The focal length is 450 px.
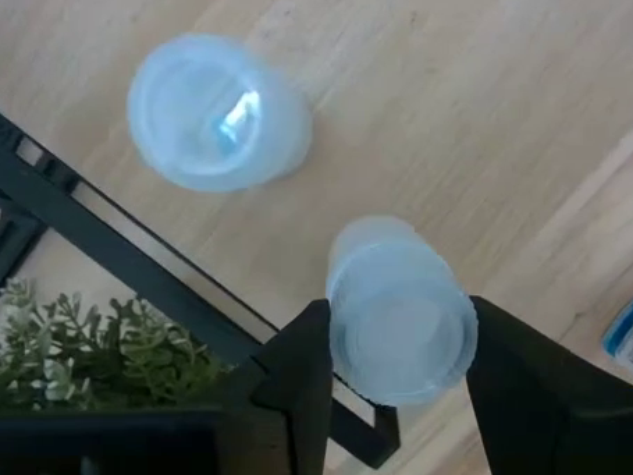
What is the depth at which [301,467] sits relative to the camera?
0.233 feet

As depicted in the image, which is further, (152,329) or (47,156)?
(152,329)

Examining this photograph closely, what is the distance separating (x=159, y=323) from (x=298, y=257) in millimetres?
79

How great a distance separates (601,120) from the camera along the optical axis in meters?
0.139

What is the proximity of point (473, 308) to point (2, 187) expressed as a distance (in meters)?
0.127

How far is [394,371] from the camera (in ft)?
0.289

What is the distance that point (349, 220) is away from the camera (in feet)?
0.503

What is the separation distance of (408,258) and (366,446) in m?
0.073

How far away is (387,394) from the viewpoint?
8.9cm

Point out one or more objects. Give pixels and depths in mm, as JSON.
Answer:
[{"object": "upright pale-blue bottle", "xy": [399, 315], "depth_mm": 87}]

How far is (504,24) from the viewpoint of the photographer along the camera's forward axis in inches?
5.38

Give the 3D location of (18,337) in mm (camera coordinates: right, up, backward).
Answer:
(-118, -40, -187)

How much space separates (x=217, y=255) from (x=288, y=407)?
0.103 m

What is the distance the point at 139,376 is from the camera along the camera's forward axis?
0.188 metres

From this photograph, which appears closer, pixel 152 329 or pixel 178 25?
pixel 178 25

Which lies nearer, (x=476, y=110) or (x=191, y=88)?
(x=191, y=88)

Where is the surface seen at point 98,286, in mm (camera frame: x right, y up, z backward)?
(-147, -33, -316)

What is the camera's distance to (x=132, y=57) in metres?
0.150
